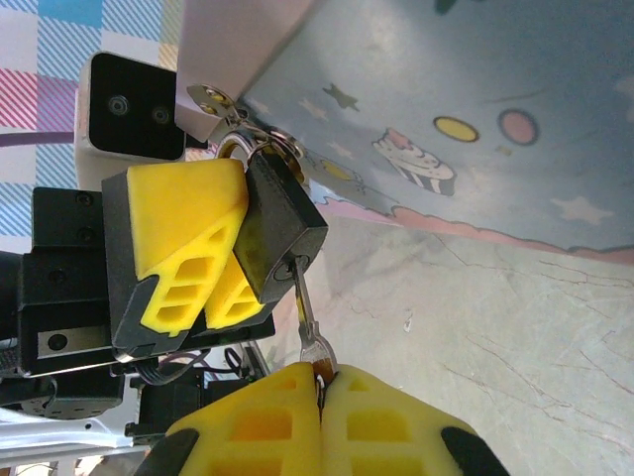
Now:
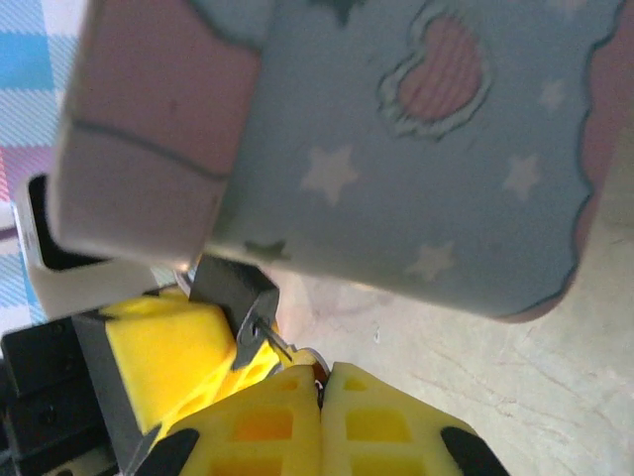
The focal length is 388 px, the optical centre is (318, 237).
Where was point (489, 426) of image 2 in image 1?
[530, 428]
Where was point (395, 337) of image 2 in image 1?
[431, 327]
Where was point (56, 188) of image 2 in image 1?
moved
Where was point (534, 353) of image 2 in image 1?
[605, 358]
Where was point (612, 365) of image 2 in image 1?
out of view
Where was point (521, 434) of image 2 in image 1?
[570, 440]
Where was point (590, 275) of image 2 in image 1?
out of view
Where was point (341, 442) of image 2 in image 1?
on the gripper
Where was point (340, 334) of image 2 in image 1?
[362, 319]
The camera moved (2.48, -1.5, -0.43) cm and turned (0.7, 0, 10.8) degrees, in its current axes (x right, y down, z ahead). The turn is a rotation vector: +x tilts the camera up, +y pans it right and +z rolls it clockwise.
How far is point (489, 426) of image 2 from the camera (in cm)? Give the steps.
Match in image 1: (530, 428)
Lens distortion: small
Corrected for the turn = (530, 428) rotated by (-0.7, 0, -10.8) degrees = (564, 390)
Disparity in x = 564 - 489 = 75 px
Pixels from centre = 564 - 318 = 246 px
Depth = (focal length · move right - pixels from centre · move ahead) / disparity = (388 · 2.48 - 246 · (-0.43)) / 75 = (962.24 - (-105.78)) / 75 = 1068.02 / 75 = 14.2 cm
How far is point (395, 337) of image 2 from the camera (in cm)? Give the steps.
Match in image 1: (431, 327)
Lens distortion: small
Corrected for the turn = (431, 327) rotated by (-0.7, 0, -10.8) degrees = (447, 309)
Disparity in x = 447 - 395 = 52 px
Pixels from centre = 447 - 318 = 129 px
Depth = (focal length · move right - pixels from centre · move ahead) / disparity = (388 · 2.48 - 129 · (-0.43)) / 52 = (962.24 - (-55.47)) / 52 = 1017.71 / 52 = 19.6 cm
